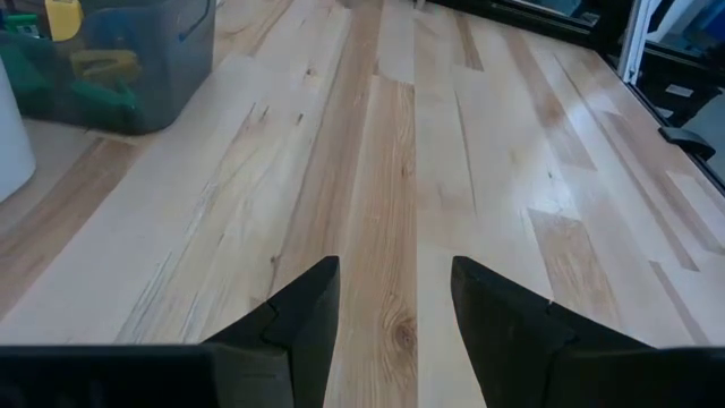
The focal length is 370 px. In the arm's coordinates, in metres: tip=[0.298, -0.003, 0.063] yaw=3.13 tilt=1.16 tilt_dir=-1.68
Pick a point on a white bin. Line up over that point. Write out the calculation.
White bin: pixel (18, 166)
Where the gripper would land: (349, 373)
Offset right in the image ≈ -0.176 m
Offset up in the image ≈ 0.079 m
Image right, in the arm's axes = (cos(yaw), sin(yaw)) = (cos(3.13), sin(3.13)) = (-1.000, 0.012)
Image up, in the arm's axes = (-sin(yaw), cos(yaw)) = (-0.012, -1.000)
Move = offset right × image right + offset up × image up = -0.176 × (-1.000, 0.012) + 0.079 × (-0.012, -1.000) = (0.175, -0.081) m
Target = tip + move = (0.298, -0.003) + (0.175, -0.081) = (0.473, -0.084) m
Length of the move = √(0.175² + (-0.081)²) = 0.193 m
Lined up before moving (within 0.02 m)? 0.193 ≥ 0.02, so no
